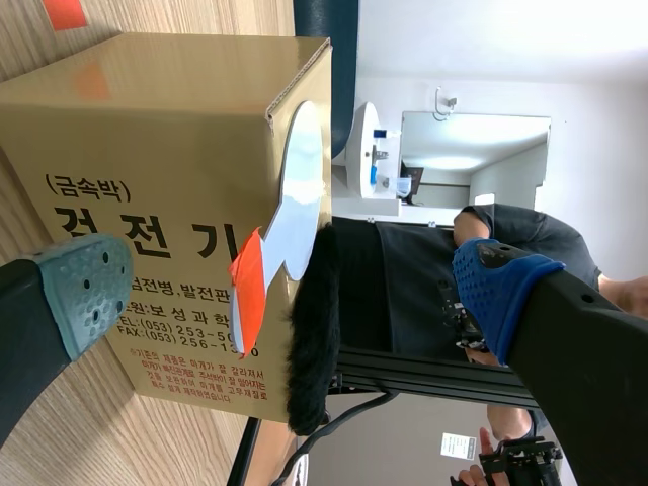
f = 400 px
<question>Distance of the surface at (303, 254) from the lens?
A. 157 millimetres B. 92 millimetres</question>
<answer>A.</answer>
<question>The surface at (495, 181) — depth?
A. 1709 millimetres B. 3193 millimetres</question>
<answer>B.</answer>
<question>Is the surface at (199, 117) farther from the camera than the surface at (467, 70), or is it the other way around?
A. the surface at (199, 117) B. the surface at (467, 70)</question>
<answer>B.</answer>
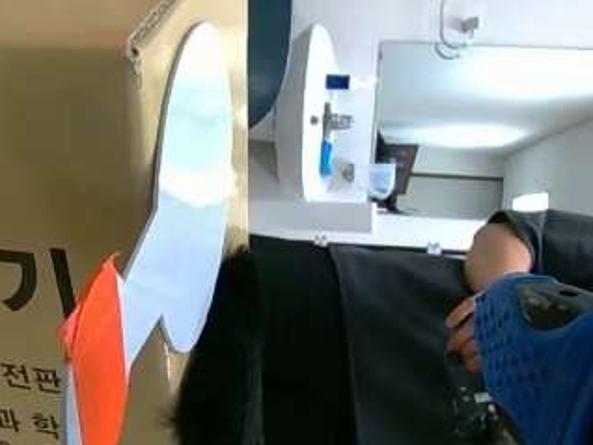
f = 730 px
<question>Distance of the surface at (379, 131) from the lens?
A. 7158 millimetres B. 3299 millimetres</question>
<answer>B.</answer>
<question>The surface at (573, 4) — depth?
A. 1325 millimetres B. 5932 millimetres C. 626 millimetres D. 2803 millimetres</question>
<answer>D.</answer>
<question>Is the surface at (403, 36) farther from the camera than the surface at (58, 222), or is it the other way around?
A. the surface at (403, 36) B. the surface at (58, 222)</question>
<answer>A.</answer>
